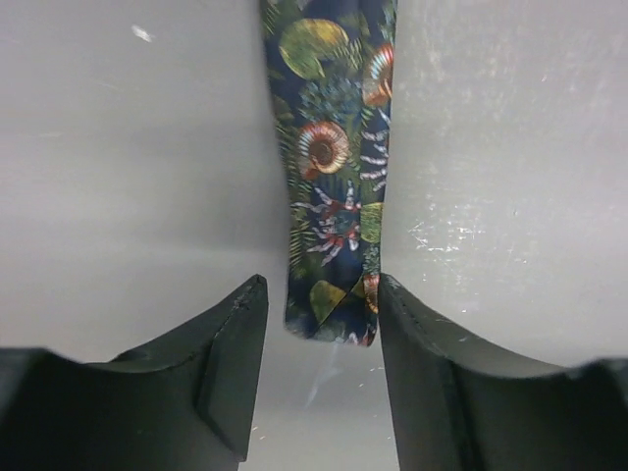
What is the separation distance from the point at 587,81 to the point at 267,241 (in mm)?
138

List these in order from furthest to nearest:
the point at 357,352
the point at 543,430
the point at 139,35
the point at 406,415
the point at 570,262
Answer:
the point at 357,352
the point at 570,262
the point at 139,35
the point at 406,415
the point at 543,430

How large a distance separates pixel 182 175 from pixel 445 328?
123 mm

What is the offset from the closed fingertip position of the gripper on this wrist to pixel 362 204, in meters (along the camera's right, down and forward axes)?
(0.016, -0.031, -0.002)

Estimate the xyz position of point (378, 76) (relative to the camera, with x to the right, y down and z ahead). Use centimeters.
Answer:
(2.1, -5.6, 13.4)

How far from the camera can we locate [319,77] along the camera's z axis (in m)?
0.133

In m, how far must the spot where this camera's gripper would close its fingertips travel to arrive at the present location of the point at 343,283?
0.011

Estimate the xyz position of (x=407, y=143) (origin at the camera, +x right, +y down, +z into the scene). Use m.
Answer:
(0.035, -0.036, 0.150)

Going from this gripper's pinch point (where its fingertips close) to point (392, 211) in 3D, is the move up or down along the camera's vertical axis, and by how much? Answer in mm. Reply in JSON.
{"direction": "up", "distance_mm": 30}

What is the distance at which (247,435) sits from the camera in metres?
0.113

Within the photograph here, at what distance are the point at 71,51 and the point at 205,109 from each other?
55mm

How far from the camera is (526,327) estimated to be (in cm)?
18.0

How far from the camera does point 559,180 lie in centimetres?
15.1

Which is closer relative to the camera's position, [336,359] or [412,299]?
[412,299]

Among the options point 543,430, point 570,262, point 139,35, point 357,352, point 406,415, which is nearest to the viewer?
point 543,430

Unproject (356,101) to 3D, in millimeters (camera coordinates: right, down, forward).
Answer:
(13, -47, 135)

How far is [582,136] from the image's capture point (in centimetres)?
14.4

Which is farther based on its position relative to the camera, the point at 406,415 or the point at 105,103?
the point at 105,103

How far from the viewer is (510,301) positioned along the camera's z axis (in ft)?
0.576

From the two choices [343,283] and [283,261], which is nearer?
[343,283]

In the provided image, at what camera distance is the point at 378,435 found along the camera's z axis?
0.714 ft

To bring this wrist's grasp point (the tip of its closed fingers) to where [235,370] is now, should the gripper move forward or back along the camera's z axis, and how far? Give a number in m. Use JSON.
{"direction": "back", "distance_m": 0.052}

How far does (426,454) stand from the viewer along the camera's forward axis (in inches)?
3.08

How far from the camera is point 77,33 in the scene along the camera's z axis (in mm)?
143

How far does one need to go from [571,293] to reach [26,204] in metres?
0.252

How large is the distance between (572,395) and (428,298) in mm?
144

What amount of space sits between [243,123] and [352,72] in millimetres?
48
